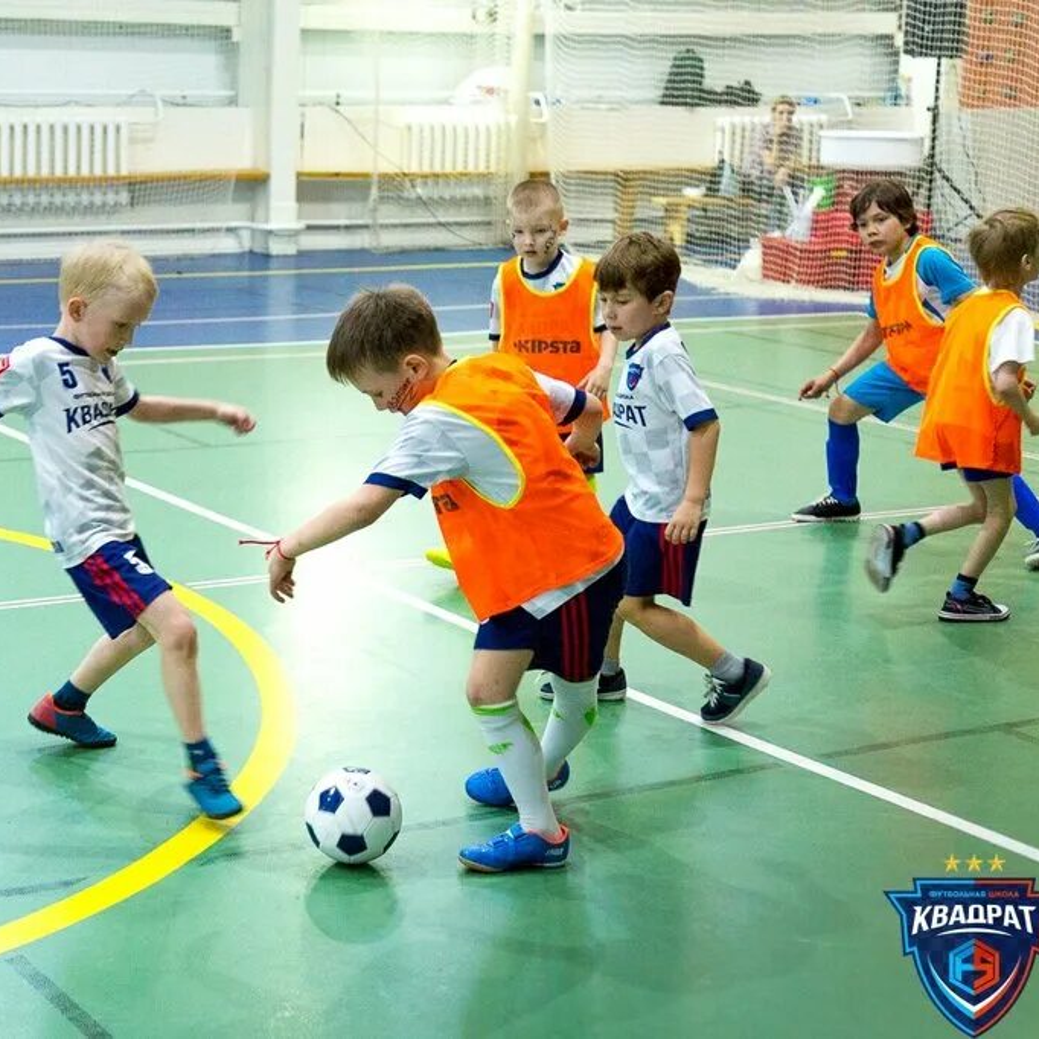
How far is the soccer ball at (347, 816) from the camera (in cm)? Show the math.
Edge pixels: (303, 816), (402, 816)
Physical span ≈ 25.8 cm
Span in pixels = 402 - 303 = 99 px
Focal length ≈ 1800 px
Distance from the camera = focal length × physical span / span in pixels = 1800 × 25.8 / 99 = 469.1 cm
